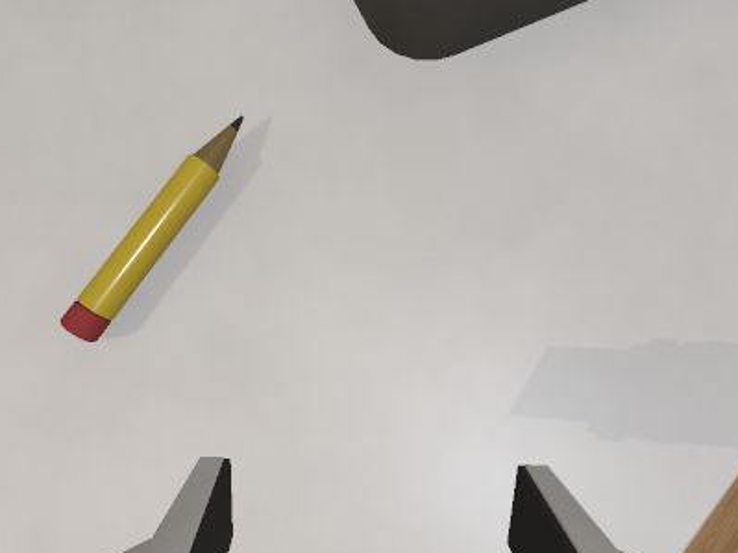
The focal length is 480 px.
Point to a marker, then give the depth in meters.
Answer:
(148,239), 0.163 meters

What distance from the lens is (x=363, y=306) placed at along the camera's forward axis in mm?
175

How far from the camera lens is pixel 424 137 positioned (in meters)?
0.19

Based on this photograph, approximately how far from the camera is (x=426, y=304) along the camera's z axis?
0.18 metres

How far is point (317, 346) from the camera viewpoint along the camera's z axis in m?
0.17

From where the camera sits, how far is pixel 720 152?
0.640ft

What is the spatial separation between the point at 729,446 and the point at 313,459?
140mm

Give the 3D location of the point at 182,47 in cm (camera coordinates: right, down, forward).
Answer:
(-7.9, -9.6, 19.5)

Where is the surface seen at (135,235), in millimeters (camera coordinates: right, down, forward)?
(-82, -14, 162)

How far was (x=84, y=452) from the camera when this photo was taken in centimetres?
15.8

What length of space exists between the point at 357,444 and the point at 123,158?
14.2 cm

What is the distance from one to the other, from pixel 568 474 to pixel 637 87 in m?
0.15

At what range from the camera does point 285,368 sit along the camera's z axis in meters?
0.17

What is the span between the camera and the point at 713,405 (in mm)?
173

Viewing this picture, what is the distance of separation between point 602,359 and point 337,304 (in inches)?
3.75
